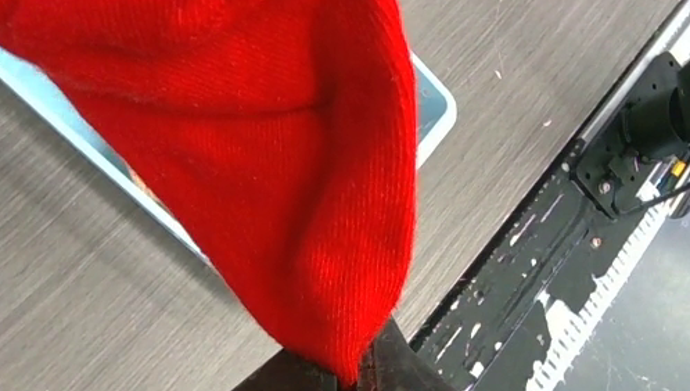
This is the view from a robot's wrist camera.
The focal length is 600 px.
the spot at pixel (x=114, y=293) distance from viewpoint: 421 mm
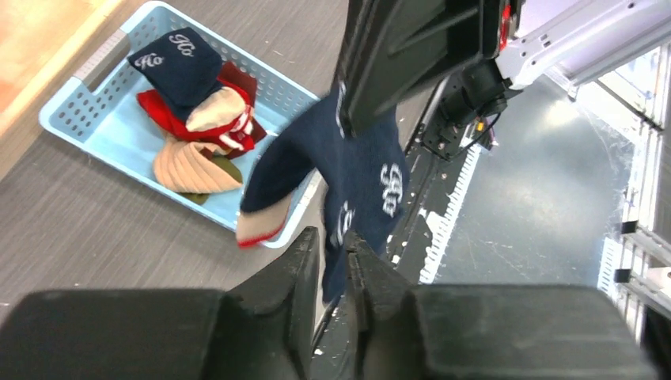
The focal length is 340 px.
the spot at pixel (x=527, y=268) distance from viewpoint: 616 mm
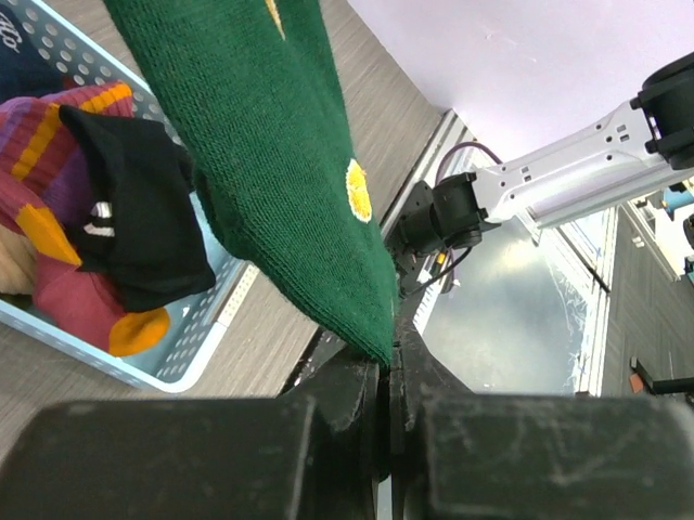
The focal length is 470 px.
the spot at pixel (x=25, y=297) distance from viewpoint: 375 mm
